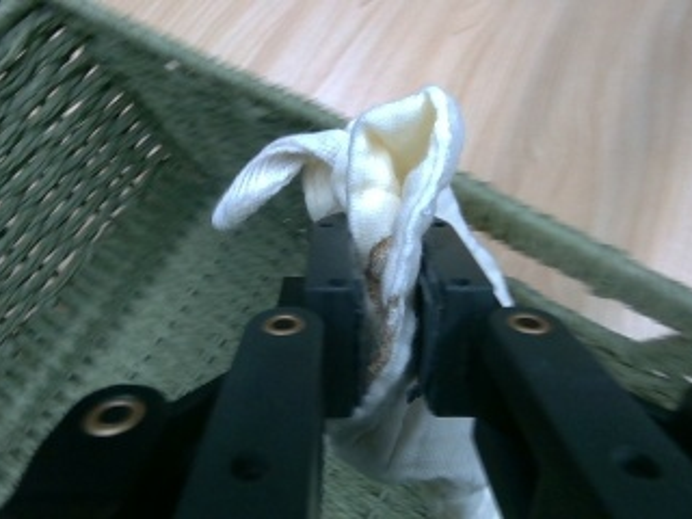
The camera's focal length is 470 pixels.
Could you check if the spot at pixel (342, 362) is closer to the camera than 0.04 m?
1. Yes 2. No
-> 2
What's the straight distance from the spot at pixel (342, 362) over to the spot at pixel (656, 364)?
1. 0.116 m 2. 0.057 m 3. 0.236 m 4. 0.478 m
-> 1
the camera and the spot at pixel (403, 444) less than 0.13 m apart?
1. No 2. Yes
-> 2
In this picture, how far from the camera is the spot at pixel (223, 314)?
1. 0.116 m 2. 0.234 m 3. 0.473 m
-> 2
Depth reading at the spot at pixel (392, 122)?
1. 0.106 m 2. 0.200 m 3. 0.375 m 4. 0.704 m
-> 1
distance from camera to the spot at pixel (517, 52)?
1. 0.060 m 2. 0.287 m 3. 0.132 m
-> 2
